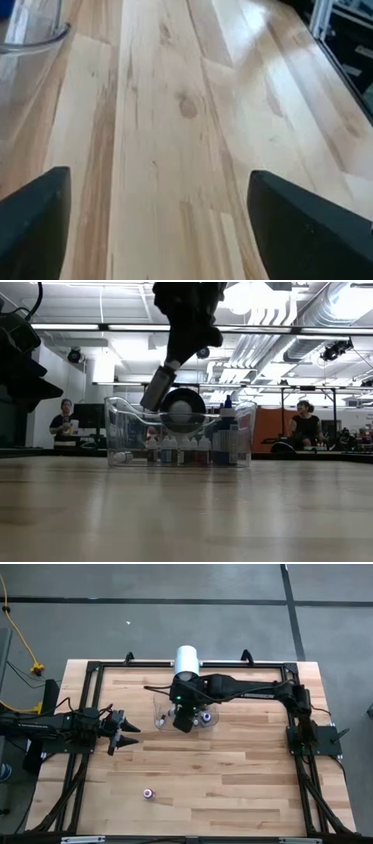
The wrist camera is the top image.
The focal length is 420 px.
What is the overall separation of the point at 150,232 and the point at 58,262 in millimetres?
160

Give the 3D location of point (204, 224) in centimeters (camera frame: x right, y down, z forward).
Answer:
(1.0, 5.4, 27.7)

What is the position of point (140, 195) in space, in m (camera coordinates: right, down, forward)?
(-0.030, 0.035, 0.268)

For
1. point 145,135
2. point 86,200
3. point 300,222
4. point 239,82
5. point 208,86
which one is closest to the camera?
point 300,222

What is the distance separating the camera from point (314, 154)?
0.410 meters

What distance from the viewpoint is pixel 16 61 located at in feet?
0.480

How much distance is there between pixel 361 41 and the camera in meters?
0.868

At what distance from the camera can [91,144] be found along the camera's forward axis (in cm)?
28.0

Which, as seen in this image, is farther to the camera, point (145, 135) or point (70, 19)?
point (70, 19)

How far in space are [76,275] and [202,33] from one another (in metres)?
0.361

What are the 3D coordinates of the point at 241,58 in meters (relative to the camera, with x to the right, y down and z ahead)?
(0.062, -0.095, 0.498)

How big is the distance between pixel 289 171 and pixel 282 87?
15.1cm

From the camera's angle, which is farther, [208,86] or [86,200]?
[208,86]

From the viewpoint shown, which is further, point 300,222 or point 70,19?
point 70,19

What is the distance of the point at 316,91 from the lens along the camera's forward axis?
52.5cm

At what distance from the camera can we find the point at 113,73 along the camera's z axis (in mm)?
354

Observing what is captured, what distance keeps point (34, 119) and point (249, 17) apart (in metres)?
0.435

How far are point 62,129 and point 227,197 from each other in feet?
0.413

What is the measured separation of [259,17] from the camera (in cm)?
64.1

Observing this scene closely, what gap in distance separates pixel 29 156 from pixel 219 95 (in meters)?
0.215

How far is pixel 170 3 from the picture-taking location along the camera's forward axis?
1.741 ft

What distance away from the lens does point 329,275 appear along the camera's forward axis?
0.076 meters

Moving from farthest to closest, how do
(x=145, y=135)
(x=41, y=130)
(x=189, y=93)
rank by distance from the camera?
(x=189, y=93), (x=145, y=135), (x=41, y=130)
